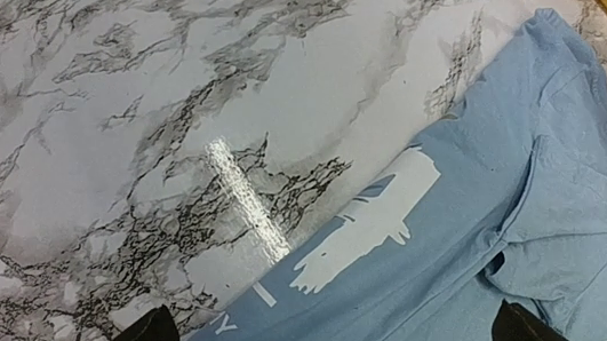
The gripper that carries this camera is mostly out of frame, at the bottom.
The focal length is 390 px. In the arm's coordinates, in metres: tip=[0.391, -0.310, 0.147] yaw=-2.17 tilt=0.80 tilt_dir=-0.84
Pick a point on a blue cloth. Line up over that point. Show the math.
Blue cloth: at (526, 199)
Where the gripper would land: (286, 298)
Error right in the image ≈ 0.180 m
Error up in the image ≈ 0.059 m
Image right, in the arm's axes = (cos(yaw), sin(yaw)) = (cos(-2.17), sin(-2.17)) = (-0.564, -0.826)
Image up, in the arm's axes = (-sin(yaw), cos(yaw)) = (0.826, -0.564)
Move = error right × image right + error up × image up = 0.180 × (-0.564, -0.826) + 0.059 × (0.826, -0.564) = (-0.053, -0.182) m
Goal = tip + move = (0.391, -0.310) + (-0.053, -0.182) = (0.338, -0.492) m
Length of the move = √((-0.053)² + (-0.182)²) = 0.190 m
Lined up before moving (within 0.02 m)? 0.190 ≥ 0.02, so no
